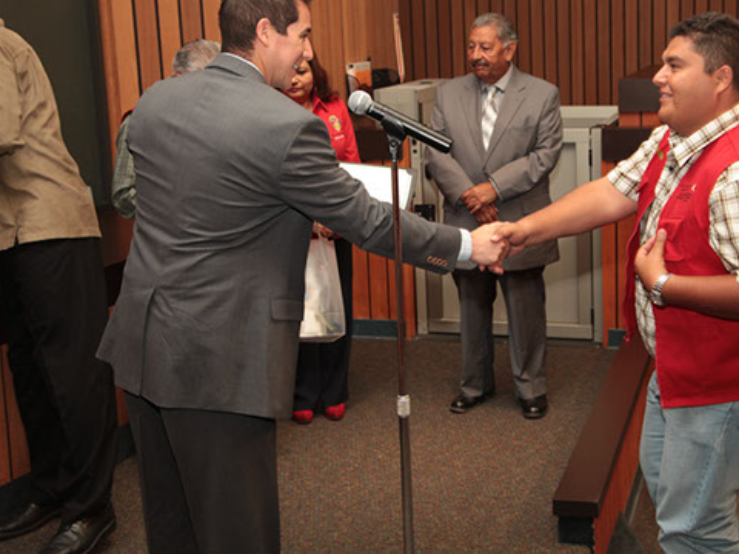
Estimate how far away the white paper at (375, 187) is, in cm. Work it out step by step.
Opposite edges: (340, 167), (412, 175)
Actual size across the view ≈ 18.4 cm
Apparent size = sqrt((412 - 340)^2 + (175 - 167)^2) = 72 px
Focal length ≈ 970 px
Depth = focal length * actual size / apparent size = 970 * 18.4 / 72 = 247.9 cm
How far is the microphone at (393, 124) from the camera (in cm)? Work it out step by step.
Opposite edges: (348, 97), (451, 148)
Actual size across the view ≈ 24.7 cm
Apparent size = sqrt((451 - 348)^2 + (148 - 97)^2) = 115 px
Depth = focal length * actual size / apparent size = 970 * 24.7 / 115 = 208.3 cm
